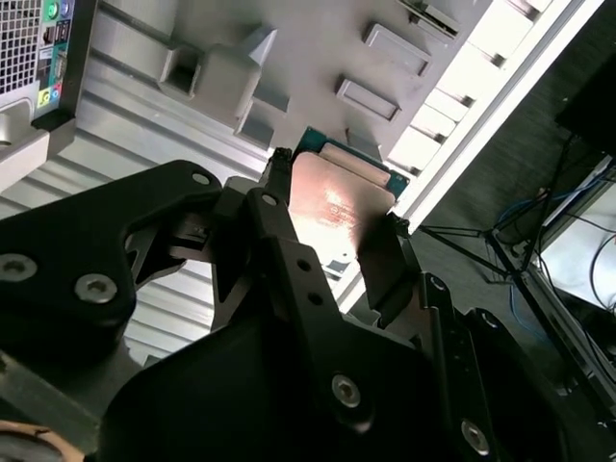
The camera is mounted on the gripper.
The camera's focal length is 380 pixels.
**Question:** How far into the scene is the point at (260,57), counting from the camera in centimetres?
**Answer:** 28.6 cm

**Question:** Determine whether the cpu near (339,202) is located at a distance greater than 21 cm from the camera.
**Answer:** no

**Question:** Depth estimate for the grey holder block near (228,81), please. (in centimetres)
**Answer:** 19.9 cm

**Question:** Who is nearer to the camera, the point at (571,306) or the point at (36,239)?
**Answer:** the point at (36,239)

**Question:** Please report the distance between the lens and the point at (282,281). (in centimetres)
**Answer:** 7.9 cm

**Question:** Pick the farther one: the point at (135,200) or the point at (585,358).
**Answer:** the point at (585,358)

